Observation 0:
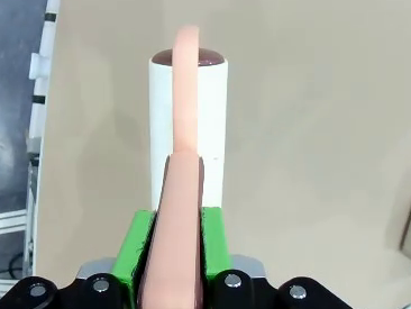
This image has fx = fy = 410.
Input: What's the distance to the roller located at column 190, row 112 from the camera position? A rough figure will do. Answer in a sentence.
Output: The depth is 18 cm.
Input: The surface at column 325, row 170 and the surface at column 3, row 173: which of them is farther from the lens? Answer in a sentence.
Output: The surface at column 3, row 173 is farther.
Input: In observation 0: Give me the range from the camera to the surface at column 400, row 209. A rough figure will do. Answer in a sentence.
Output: That's 55 cm.
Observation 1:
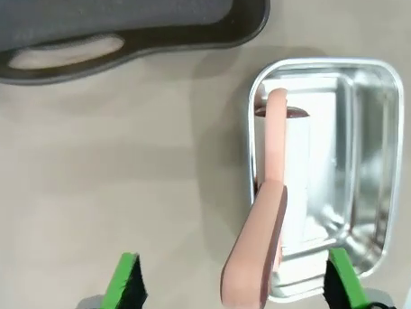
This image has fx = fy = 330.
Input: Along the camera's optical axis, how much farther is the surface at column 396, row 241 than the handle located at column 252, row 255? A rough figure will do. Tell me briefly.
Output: Roughly 20 cm.
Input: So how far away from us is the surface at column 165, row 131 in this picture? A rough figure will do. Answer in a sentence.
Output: The camera is 25 cm from the surface at column 165, row 131.
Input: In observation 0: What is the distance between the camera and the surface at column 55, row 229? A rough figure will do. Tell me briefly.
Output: 31 cm, roughly.
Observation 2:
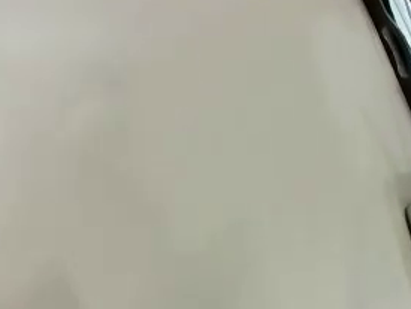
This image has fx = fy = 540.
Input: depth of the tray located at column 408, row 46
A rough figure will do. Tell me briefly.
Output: Somewhere near 77 cm.
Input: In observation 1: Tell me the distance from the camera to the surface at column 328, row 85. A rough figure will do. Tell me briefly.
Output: Depth: 26 cm.
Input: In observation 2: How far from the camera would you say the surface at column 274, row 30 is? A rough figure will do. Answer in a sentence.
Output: I'd estimate 45 cm.
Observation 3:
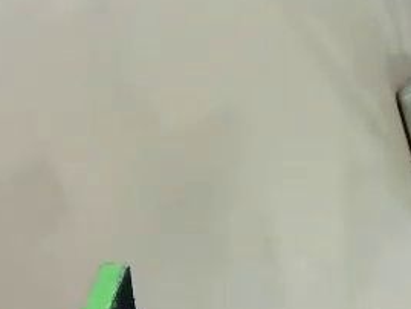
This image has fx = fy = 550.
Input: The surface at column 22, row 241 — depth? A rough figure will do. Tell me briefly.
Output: Maybe 19 cm.
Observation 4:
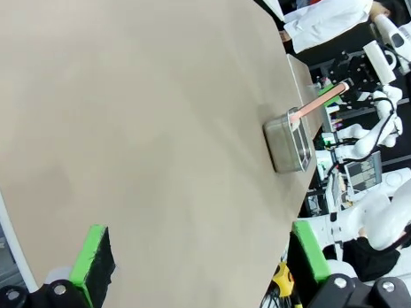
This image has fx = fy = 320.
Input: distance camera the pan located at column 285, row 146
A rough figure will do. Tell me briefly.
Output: About 60 cm from the camera.
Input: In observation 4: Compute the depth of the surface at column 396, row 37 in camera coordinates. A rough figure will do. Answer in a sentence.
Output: It's 49 cm away.
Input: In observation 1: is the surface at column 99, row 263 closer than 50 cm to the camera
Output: Yes.
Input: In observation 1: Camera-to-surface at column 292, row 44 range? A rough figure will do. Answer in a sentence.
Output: I'd say 25 cm.
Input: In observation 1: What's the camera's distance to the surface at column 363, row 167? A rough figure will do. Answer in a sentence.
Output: That's 27 cm.
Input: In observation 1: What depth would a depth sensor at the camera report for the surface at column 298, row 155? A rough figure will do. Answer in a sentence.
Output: That's 22 cm.
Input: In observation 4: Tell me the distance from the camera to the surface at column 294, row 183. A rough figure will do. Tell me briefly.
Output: 76 cm or so.
